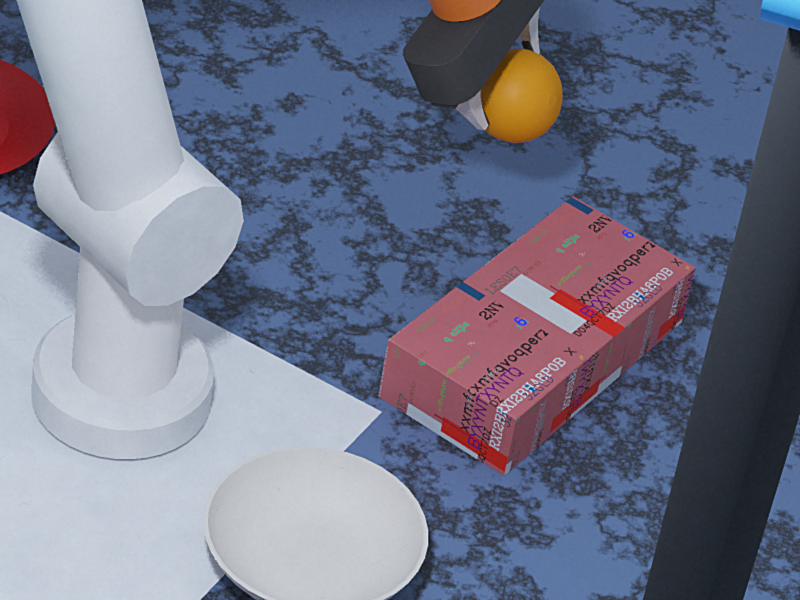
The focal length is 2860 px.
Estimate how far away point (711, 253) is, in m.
2.149
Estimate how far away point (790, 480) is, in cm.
197.7
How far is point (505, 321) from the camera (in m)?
1.978
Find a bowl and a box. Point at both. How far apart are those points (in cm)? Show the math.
Bowl: at (315, 527), depth ≈ 187.9 cm
Box: at (535, 334), depth ≈ 197.2 cm
Offset in the image plane ≈ 19.5 cm
Depth offset = 197.2 - 187.9 = 9.3 cm
Straight-line distance = sqrt(offset in the image plane^2 + depth offset^2) = sqrt(19.5^2 + 9.3^2) = 21.6 cm
